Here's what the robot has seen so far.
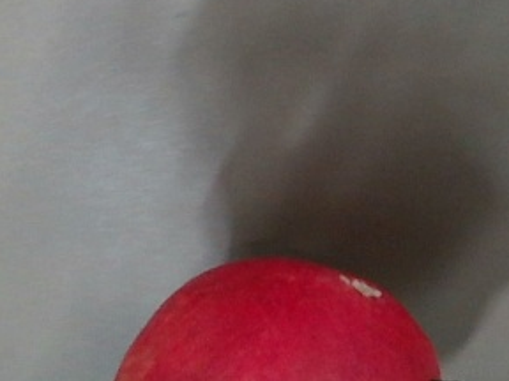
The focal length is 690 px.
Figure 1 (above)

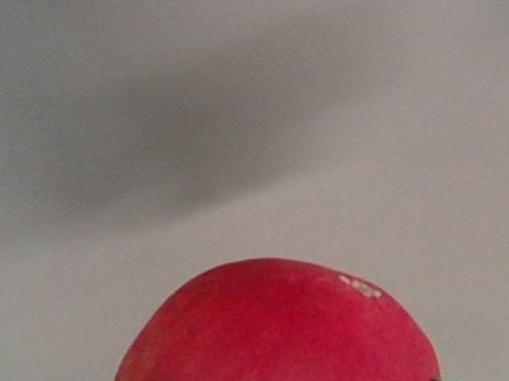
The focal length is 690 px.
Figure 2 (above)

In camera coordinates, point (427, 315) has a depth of 39.7 centimeters.
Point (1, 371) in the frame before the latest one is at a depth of 22.4 centimeters.
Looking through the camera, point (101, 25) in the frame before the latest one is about 16.3 centimeters away.
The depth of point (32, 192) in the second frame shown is 33.0 centimeters.
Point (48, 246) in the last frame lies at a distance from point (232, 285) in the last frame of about 22.9 centimeters.
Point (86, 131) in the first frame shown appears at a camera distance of 17.8 centimeters.
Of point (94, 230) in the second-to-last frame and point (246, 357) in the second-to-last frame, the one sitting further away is point (94, 230) in the second-to-last frame.
